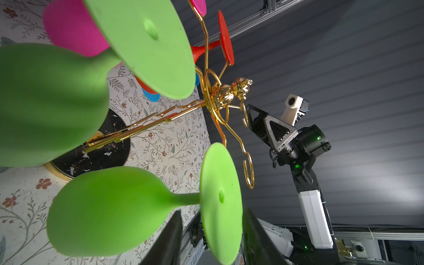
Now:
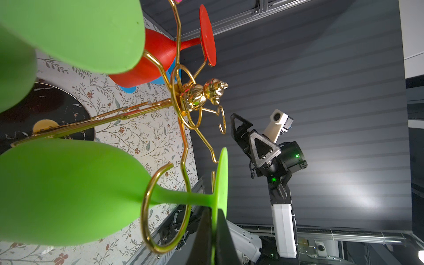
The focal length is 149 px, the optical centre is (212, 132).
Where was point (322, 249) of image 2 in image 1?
[361, 249]
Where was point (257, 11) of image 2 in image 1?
[266, 11]
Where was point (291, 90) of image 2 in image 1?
[308, 83]
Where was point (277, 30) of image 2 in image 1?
[287, 26]
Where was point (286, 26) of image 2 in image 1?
[297, 21]
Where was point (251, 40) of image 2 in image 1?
[262, 39]
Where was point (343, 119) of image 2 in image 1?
[369, 107]
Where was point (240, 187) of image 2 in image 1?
[262, 186]
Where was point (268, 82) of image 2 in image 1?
[283, 79]
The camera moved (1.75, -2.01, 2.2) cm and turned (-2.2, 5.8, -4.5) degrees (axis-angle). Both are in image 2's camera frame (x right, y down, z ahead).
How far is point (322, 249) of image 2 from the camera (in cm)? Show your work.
Match in image 1: (361, 249)
Lens distortion: small, but non-square pixels can throw off triangulation
Estimated depth ≈ 70.0 cm
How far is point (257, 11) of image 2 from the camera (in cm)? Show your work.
Match in image 1: (266, 11)
Lens distortion: small, but non-square pixels can throw off triangulation
Estimated depth ≈ 68.4 cm
